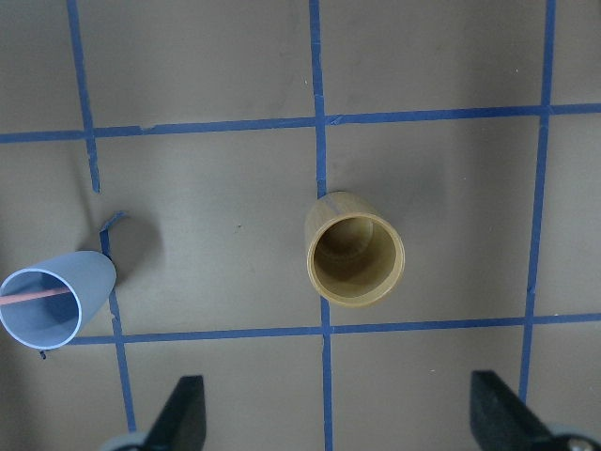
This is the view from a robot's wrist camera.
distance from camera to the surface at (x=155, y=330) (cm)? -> 51.6 centimeters
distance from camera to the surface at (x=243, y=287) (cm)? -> 50.5 centimeters
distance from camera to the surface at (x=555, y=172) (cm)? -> 47.6 centimeters
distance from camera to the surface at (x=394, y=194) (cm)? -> 48.1 centimeters
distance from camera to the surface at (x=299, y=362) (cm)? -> 52.5 centimeters
